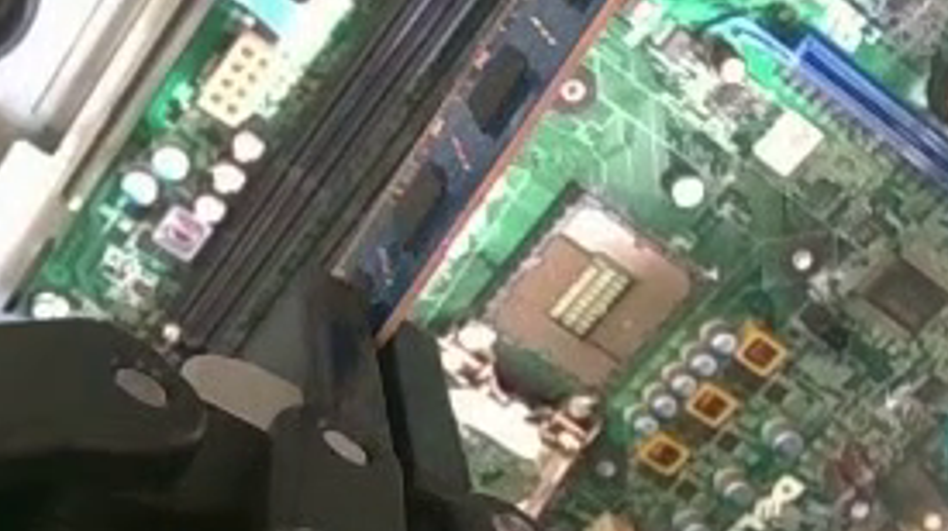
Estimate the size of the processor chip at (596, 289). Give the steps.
Physical size ~ 4.0 cm
Edges: (538, 361), (639, 238)
Apparent size = sqrt((639 - 538)**2 + (361 - 238)**2) = 159 px
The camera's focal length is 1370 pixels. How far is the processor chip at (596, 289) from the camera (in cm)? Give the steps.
Depth = focal length * physical size / apparent size = 1370 * 4.0 / 159 = 34.5 cm
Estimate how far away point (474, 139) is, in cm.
15.4
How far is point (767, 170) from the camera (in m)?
0.333
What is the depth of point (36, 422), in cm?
9.9
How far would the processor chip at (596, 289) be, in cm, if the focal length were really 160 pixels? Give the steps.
Depth = focal length * physical size / apparent size = 160 * 4.0 / 159 = 4.0 cm
